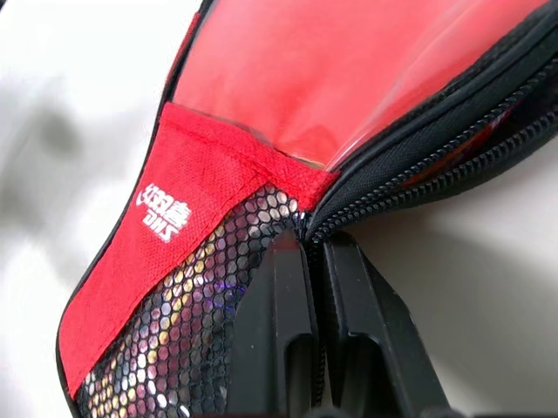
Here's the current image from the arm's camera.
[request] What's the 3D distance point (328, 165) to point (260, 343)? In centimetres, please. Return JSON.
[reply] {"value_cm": 5.0}
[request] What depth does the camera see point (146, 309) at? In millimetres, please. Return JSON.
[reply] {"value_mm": 116}
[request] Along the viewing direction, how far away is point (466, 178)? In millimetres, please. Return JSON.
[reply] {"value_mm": 75}
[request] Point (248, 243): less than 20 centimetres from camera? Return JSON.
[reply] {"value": true}
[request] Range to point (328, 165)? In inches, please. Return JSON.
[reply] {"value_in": 3.6}
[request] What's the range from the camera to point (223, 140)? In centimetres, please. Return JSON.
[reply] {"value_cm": 12.0}
